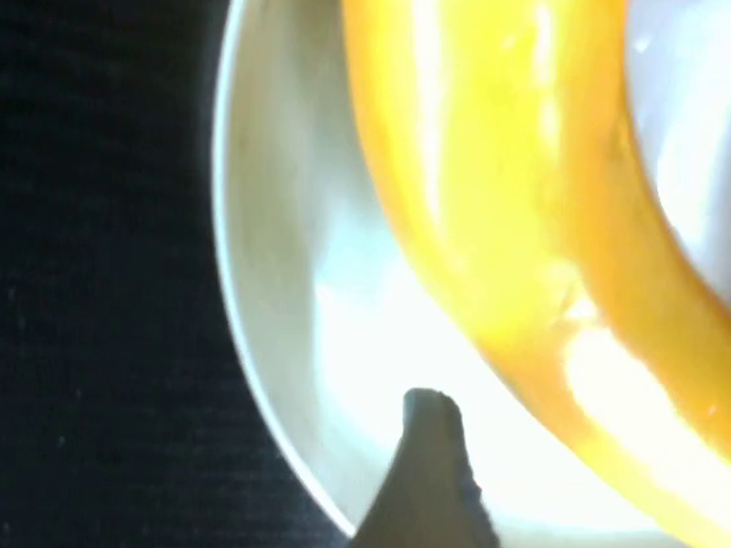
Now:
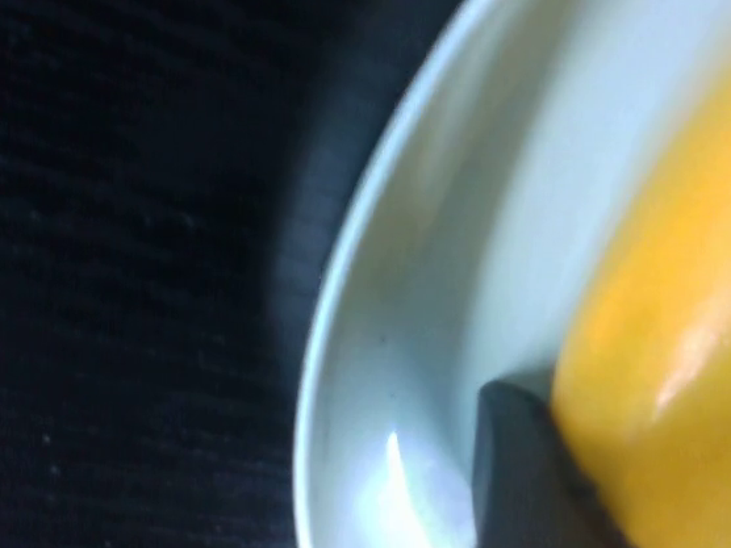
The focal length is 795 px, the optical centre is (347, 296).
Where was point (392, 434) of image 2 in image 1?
[316, 268]
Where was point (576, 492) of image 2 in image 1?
on the gripper
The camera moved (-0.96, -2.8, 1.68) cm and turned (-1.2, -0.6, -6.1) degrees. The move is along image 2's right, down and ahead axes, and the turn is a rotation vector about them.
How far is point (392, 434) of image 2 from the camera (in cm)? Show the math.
Match in image 1: (316, 268)
Lens distortion: small
Without the rotation = (316, 268) rotated by (1.2, 0.6, 6.1) degrees = (328, 249)
Shift in y = 249 - 434 = -185 px
Pixels from centre = 249 - 296 = -47 px
Depth = (focal length × move down - pixels from centre × move ahead) / shift = (795 × (-2.8) - (-47) × 1.68) / (-185) = (-2226 - (-78.96)) / (-185) = -2147.04 / (-185) = 11.6 cm
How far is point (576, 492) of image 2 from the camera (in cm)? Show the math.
Match in image 1: it moves with the camera, so can't triangulate
Depth ≈ 8.2 cm
